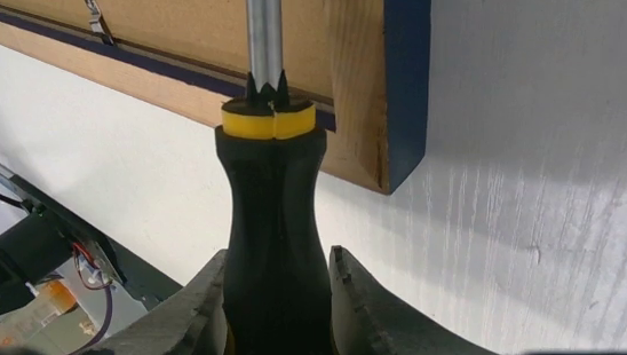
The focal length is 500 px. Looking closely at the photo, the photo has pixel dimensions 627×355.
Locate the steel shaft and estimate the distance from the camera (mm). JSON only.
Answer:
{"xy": [262, 0], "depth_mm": 98}

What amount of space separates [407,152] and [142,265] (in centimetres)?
33.6

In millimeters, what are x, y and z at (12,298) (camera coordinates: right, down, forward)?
(-302, 120, 464)

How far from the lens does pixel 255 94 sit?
0.105 metres

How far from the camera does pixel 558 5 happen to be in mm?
96

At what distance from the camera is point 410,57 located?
0.112 metres

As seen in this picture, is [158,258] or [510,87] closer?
[510,87]

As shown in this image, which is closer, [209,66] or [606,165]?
[606,165]

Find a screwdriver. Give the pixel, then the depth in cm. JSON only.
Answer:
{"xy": [276, 253], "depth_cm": 10.6}

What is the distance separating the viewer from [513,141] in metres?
0.119

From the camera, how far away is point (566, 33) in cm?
9.8

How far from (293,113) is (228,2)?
2.23 inches

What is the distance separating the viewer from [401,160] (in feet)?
0.412

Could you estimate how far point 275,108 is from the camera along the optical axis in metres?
0.103

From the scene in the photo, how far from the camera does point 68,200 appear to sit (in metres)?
0.436

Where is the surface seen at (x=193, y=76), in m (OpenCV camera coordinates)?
(-0.040, -0.034, 0.161)

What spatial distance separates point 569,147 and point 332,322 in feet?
0.221

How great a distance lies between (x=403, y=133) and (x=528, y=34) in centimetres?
3.4

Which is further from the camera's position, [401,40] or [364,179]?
[364,179]
